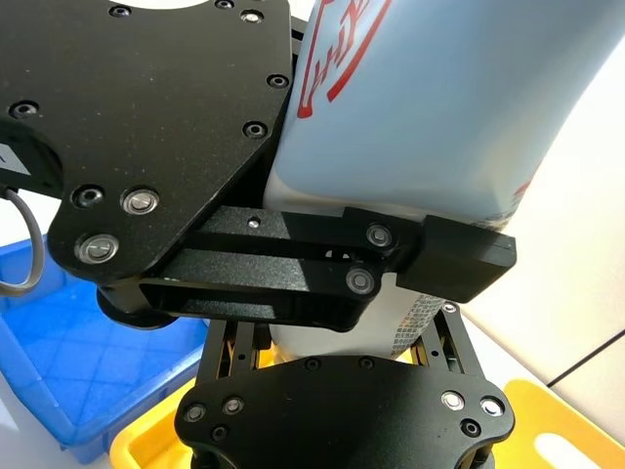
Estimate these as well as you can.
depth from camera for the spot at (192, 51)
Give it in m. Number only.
0.076
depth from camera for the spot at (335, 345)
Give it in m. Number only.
0.122
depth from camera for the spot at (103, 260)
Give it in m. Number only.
0.052
